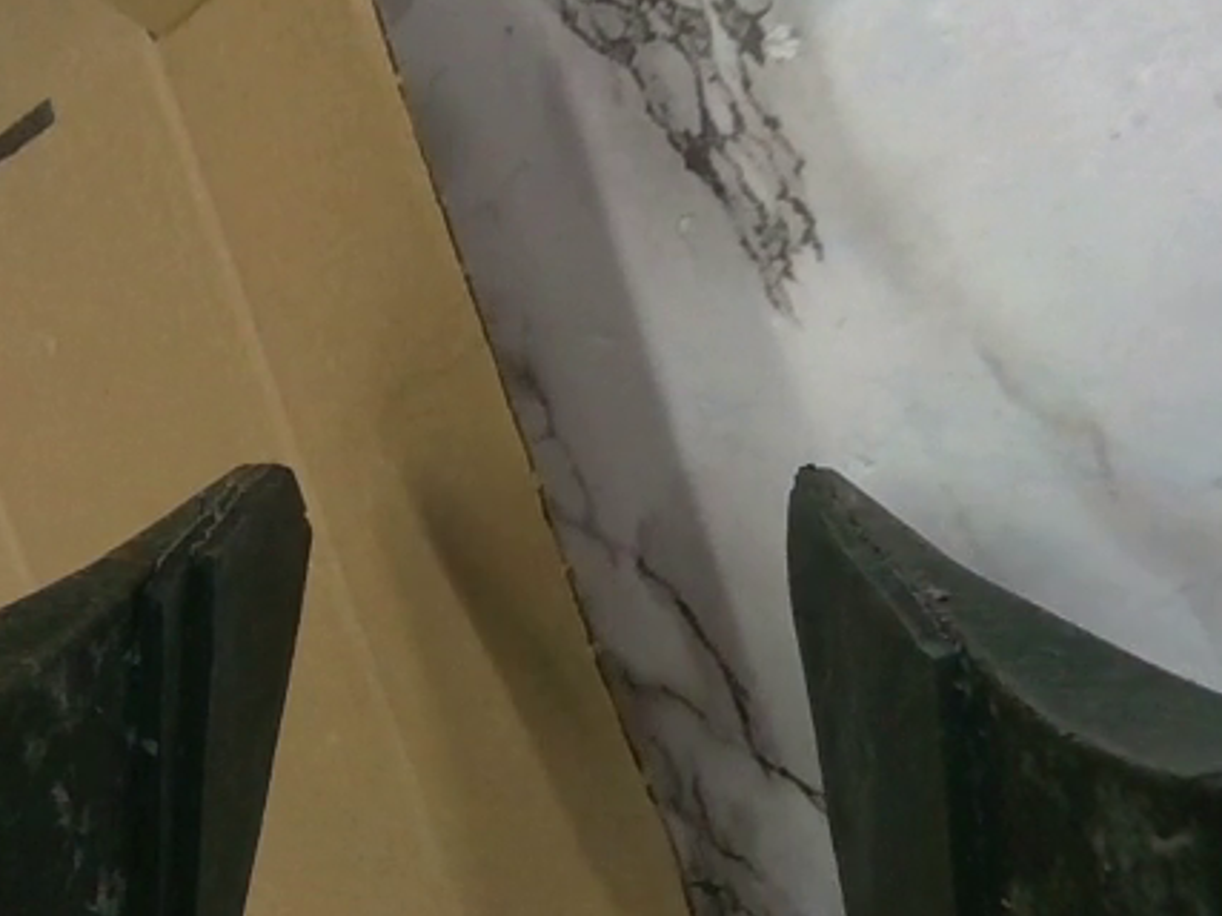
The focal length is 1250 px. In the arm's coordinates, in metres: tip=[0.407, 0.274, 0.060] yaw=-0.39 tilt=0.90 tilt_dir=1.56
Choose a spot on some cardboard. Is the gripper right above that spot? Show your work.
Cardboard: at (81, 327)
Going straight down, the gripper lands at: (676, 441)
Error right in the image ≈ -0.096 m
Error up in the image ≈ 0.018 m
Image right, in the arm's axes = (cos(yaw), sin(yaw)) = (cos(-0.39), sin(-0.39)) = (0.925, -0.380)
Image up, in the arm's axes = (-sin(yaw), cos(yaw)) = (0.380, 0.925)
Move = error right × image right + error up × image up = -0.096 × (0.925, -0.380) + 0.018 × (0.380, 0.925) = (-0.082, 0.053) m
Goal = tip + move = (0.407, 0.274) + (-0.082, 0.053) = (0.325, 0.327) m
Length of the move = √((-0.082)² + 0.053²) = 0.098 m
Lined up (within 0.02 m)? 0.098 ≥ 0.02, so no
